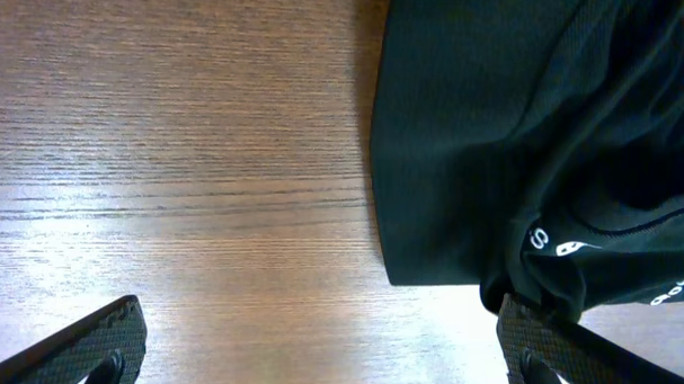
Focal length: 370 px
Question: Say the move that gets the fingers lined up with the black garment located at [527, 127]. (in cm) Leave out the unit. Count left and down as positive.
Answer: -8.0, -2.9

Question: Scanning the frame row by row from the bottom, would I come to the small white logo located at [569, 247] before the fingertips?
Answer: no

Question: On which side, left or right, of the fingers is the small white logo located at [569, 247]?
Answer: right

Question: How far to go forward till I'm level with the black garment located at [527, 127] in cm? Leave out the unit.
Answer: 6.7

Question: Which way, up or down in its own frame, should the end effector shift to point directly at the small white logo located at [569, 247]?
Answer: down

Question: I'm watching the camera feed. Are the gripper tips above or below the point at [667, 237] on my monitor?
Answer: below

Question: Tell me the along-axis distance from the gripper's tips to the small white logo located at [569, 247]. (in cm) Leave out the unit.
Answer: 5.8

